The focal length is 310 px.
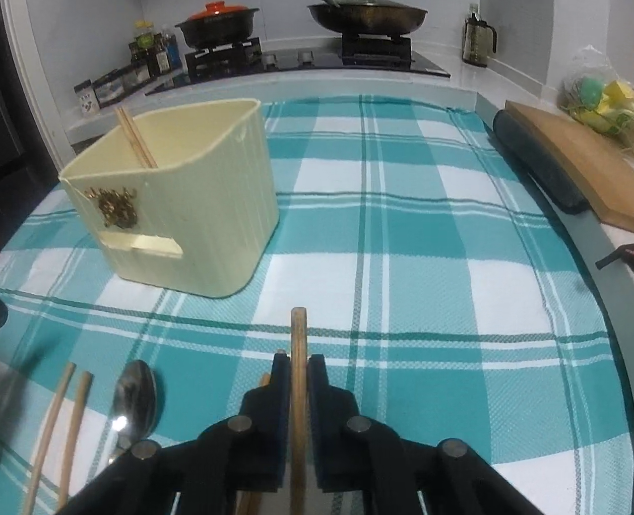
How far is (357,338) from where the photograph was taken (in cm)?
21.7

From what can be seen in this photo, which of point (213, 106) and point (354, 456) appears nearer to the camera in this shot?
point (354, 456)

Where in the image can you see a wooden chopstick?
[299,335]

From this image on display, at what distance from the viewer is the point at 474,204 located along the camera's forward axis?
1.049ft

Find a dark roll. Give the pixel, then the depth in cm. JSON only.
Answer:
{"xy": [539, 164], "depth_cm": 31.7}

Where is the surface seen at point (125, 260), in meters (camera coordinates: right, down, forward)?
(-0.171, 0.000, 0.241)

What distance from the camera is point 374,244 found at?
11.10 inches

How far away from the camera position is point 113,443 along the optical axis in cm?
15.6

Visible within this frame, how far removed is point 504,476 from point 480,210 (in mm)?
269

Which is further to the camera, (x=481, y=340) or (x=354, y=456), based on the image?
(x=481, y=340)

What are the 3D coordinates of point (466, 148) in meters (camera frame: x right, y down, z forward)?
(0.238, -0.175, 0.428)

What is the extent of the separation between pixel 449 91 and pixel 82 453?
754mm

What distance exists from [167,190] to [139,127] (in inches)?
6.46

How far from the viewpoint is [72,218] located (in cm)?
36.3

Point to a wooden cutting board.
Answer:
[593, 179]

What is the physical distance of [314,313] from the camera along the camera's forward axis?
0.234 m

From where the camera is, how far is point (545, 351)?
19.2 centimetres

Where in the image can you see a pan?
(367, 13)

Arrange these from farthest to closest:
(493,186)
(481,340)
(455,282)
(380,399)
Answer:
(493,186) > (455,282) > (481,340) > (380,399)

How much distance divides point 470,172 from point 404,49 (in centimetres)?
52.0

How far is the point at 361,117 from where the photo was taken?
0.510 metres
